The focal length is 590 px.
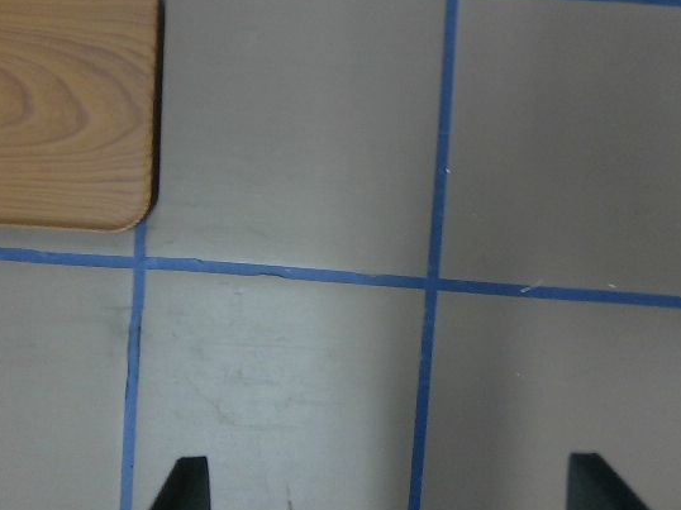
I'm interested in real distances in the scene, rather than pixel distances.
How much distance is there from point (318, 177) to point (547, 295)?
209 mm

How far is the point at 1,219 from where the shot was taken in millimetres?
480

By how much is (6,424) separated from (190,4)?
14.94 inches

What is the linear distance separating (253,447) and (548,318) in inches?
10.41

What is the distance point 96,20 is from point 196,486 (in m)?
0.444

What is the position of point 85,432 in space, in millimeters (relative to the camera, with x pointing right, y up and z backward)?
(-213, -148, -489)

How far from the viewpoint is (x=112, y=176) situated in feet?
1.559

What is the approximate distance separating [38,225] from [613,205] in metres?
0.466

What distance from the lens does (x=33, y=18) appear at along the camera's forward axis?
47.1 cm

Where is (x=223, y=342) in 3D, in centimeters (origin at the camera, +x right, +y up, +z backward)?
(-9.6, -7.2, -48.3)

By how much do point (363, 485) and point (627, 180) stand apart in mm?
328

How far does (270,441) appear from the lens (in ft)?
1.592

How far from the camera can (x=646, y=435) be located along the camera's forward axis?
478 mm

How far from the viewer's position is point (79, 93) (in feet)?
1.552

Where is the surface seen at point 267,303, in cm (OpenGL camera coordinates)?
(-6.0, -3.9, -48.0)

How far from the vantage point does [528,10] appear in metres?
0.465

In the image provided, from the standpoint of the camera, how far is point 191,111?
474 mm

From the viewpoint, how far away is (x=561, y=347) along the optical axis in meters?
0.477
